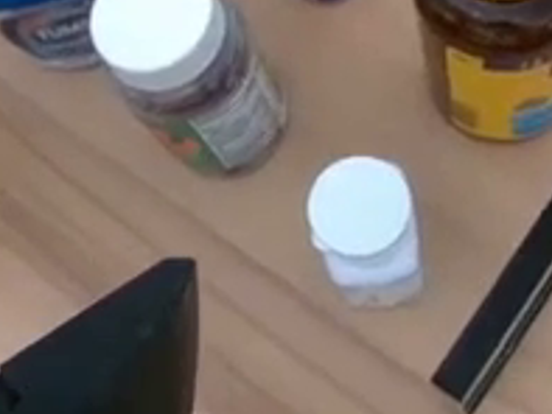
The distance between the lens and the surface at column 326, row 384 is 18.1 inches.
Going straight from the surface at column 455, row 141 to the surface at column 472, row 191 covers 1.0 inches.
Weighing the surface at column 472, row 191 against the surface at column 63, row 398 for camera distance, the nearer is the surface at column 63, row 398.
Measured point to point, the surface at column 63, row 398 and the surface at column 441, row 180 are 14.5 inches apart.
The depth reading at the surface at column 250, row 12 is 18.7 inches.
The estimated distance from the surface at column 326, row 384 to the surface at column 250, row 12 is 7.6 inches.
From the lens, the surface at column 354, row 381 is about 18.0 inches away.
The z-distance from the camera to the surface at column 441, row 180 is 16.8 inches.
